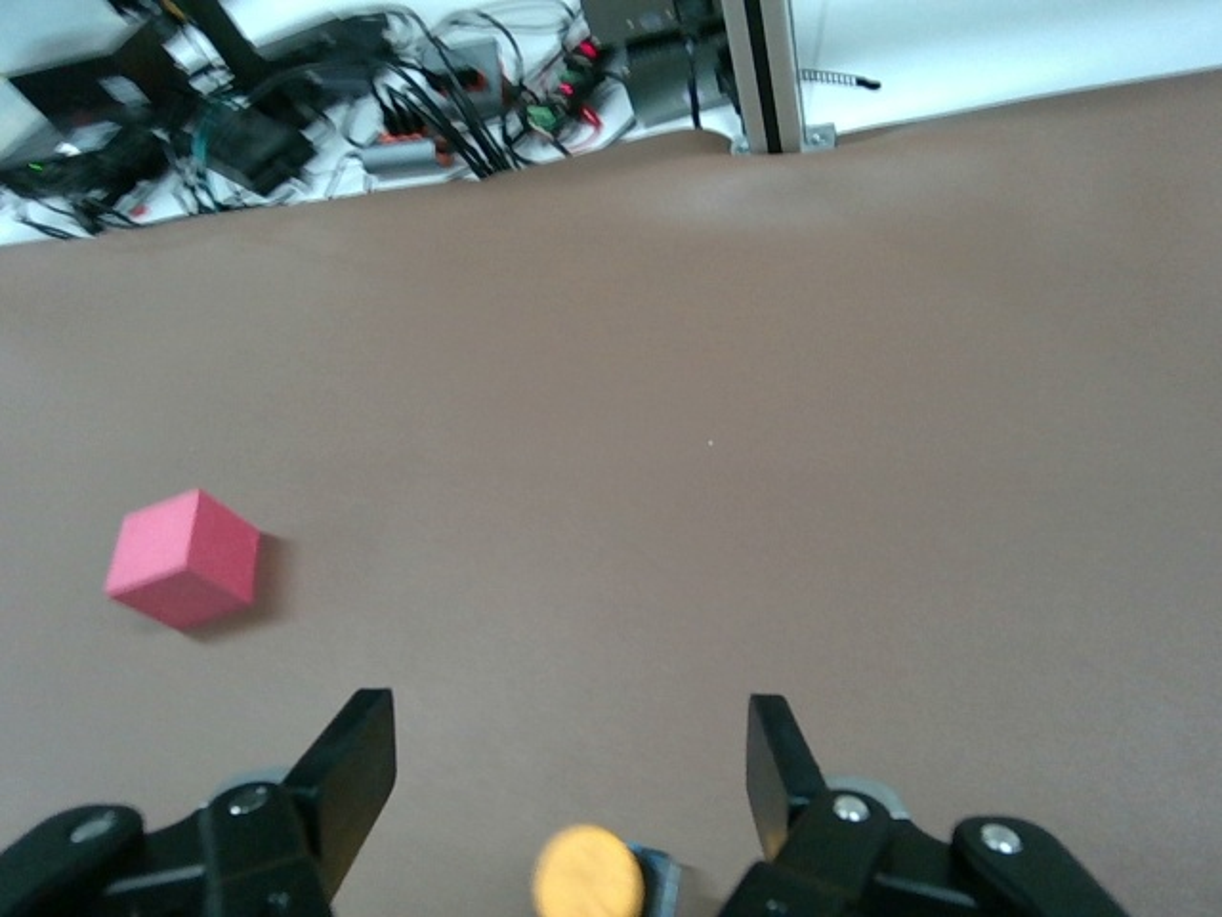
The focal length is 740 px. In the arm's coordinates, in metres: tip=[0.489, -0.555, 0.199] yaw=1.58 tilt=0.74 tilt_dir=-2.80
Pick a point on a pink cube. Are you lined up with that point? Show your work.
Pink cube: at (184, 553)
Spot straight below the gripper: (729, 855)
Error right in the image ≈ -0.304 m
Error up in the image ≈ 0.170 m
Image right, in the arm's axes = (cos(yaw), sin(yaw)) = (cos(1.58), sin(1.58)) = (-0.009, 1.000)
Image up, in the arm's axes = (-sin(yaw), cos(yaw)) = (-1.000, -0.009)
Move = error right × image right + error up × image up = -0.304 × (-0.009, 1.000) + 0.170 × (-1.000, -0.009) = (-0.167, -0.306) m
Goal = tip + move = (0.489, -0.555) + (-0.167, -0.306) = (0.322, -0.861) m
Length of the move = √((-0.167)² + (-0.306)²) = 0.349 m
Lined up (within 0.02 m)? 0.349 ≥ 0.02, so no
